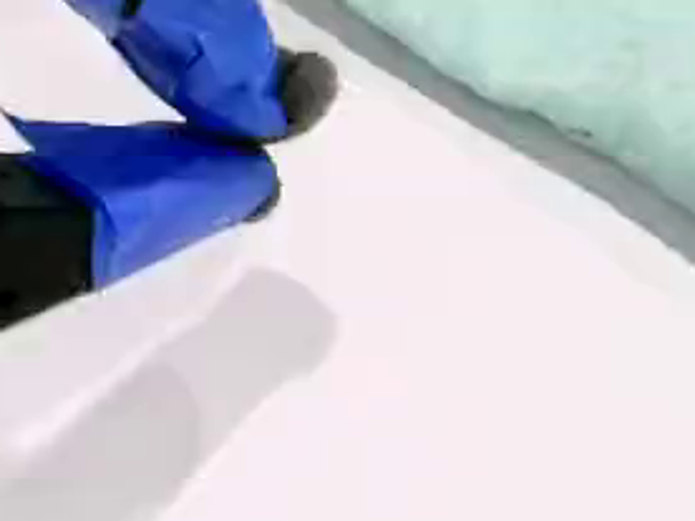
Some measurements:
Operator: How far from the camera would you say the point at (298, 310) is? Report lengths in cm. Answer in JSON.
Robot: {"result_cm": 16.1}
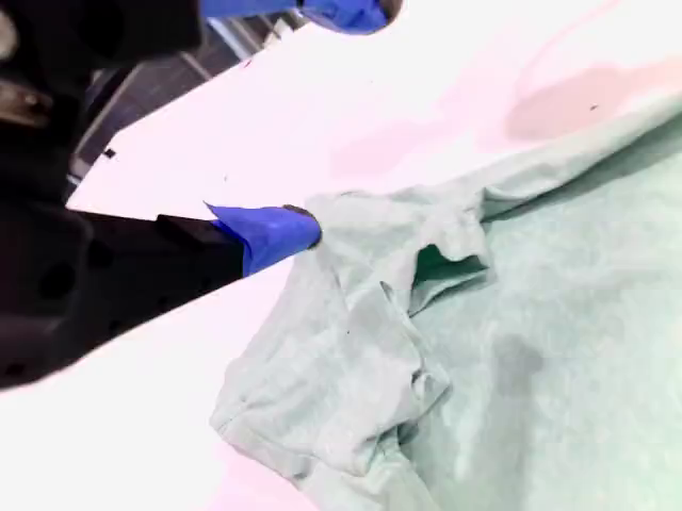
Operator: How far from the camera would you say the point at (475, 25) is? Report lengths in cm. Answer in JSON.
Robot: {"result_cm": 28.2}
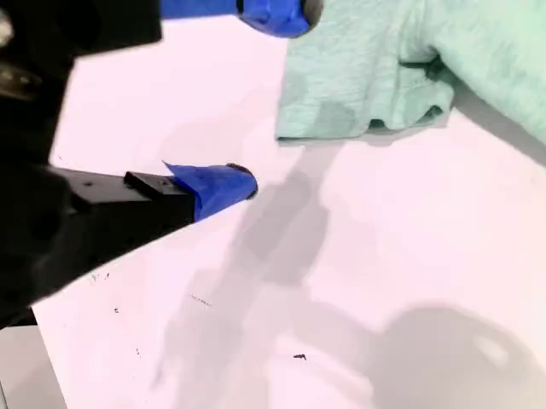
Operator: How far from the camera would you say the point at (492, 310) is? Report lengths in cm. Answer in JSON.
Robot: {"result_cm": 10.3}
